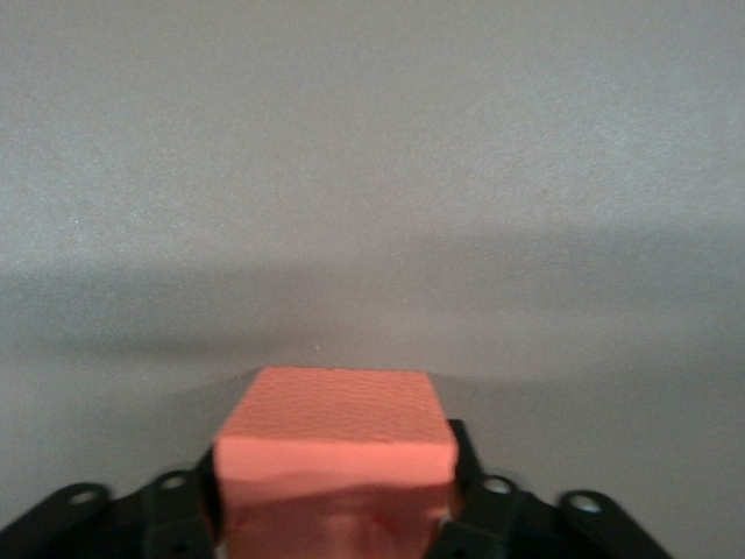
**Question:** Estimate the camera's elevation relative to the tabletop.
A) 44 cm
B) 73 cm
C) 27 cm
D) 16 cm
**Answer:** D) 16 cm

